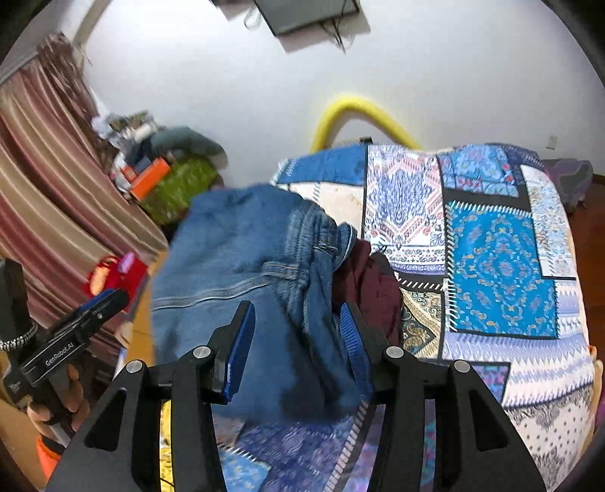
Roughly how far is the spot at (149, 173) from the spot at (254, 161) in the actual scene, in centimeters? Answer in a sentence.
In the real scene, the spot at (149, 173) and the spot at (254, 161) are separated by 70 cm, point to point.
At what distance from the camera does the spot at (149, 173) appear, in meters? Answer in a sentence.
In this image, the depth of the spot at (149, 173) is roughly 1.12 m.
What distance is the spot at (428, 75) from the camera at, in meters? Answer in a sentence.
Looking through the camera, the spot at (428, 75) is about 0.71 m away.
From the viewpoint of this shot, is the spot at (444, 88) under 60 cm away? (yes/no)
No.
